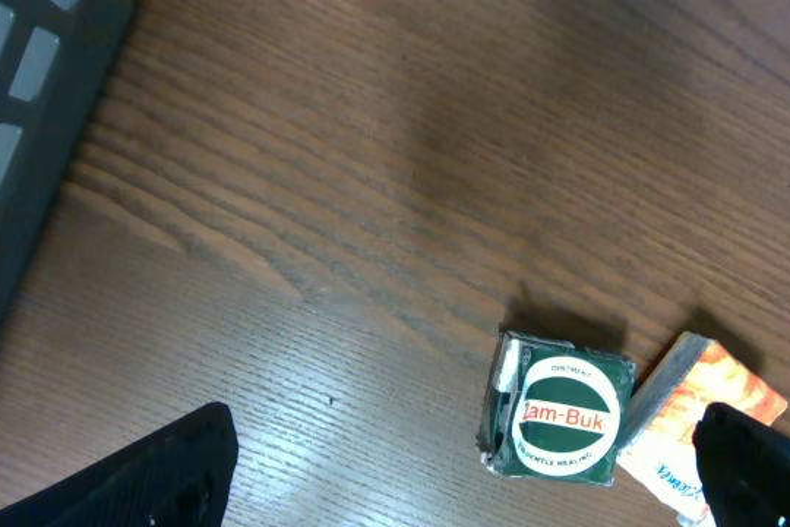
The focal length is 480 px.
[request] How far does the hand need to go straight ahead to be even with the green Zam-Buk box at (561, 387)?
[reply] 97mm
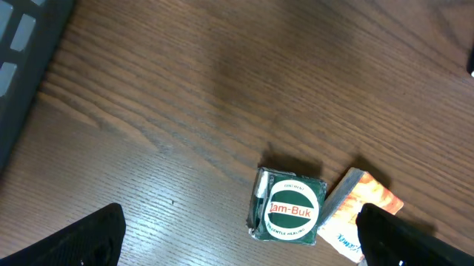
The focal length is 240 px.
[request] How far does the hand need to go straight ahead to be even with the green Zam-Buk box at (289, 194)?
[reply] 98mm
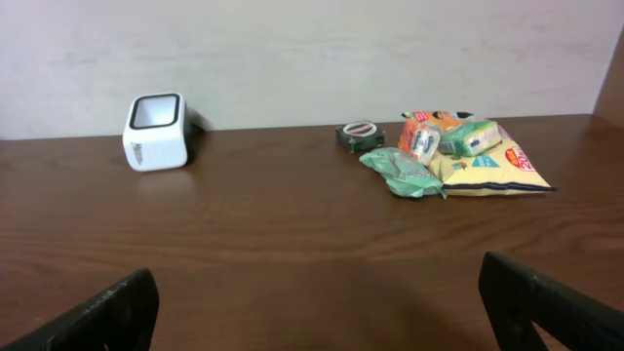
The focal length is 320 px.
[request] How far does the hand need to go straight ahead to be even with the colourful snack bag at (419, 140)?
[reply] 342mm
